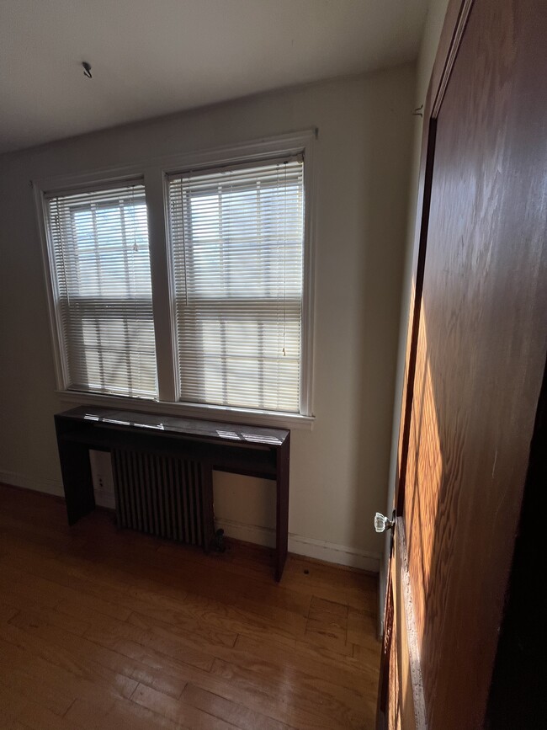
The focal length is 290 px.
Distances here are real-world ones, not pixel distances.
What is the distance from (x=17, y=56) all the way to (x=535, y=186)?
222 centimetres

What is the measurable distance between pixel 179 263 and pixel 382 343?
4.47 feet

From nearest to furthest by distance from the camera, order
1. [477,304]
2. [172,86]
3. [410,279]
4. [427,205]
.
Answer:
[477,304] → [427,205] → [410,279] → [172,86]

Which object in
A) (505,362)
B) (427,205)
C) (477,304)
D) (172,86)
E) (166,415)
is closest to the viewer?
(505,362)

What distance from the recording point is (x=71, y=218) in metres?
2.12

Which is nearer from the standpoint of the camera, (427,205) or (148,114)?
(427,205)

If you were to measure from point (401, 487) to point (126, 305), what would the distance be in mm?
2047

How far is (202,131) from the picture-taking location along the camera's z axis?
1717 millimetres

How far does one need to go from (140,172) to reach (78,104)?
0.42 metres

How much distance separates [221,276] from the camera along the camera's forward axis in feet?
6.02

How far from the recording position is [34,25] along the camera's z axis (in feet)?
3.97

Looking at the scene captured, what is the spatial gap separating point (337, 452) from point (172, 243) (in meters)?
1.68

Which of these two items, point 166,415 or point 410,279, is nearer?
point 410,279

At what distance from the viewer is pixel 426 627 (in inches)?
19.7

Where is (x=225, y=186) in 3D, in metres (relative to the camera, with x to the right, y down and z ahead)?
(-0.29, -1.07, 1.74)

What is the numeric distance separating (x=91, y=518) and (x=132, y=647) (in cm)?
117

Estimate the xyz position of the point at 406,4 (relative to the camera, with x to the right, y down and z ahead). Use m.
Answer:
(0.50, -1.36, 1.10)

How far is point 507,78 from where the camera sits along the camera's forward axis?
30cm

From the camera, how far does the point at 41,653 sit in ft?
4.51

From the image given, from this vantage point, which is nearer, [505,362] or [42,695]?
[505,362]

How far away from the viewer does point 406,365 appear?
0.95 m

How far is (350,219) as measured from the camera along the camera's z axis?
154 cm

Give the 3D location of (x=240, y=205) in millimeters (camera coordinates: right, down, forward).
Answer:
(-198, -952, 1732)
